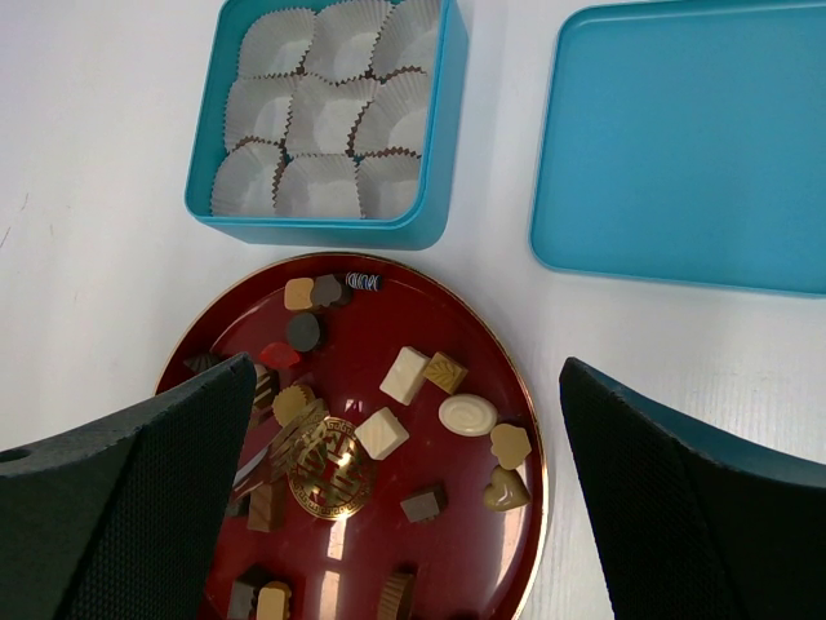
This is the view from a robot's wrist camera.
Measured against the claw, the gold emblem at (331, 477) lies left.
The red plate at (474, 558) sits 218 mm from the gripper's fingertips.
Moving straight along its axis, the tool tip reaches the level of the gold emblem at (331, 477) after 54 mm.
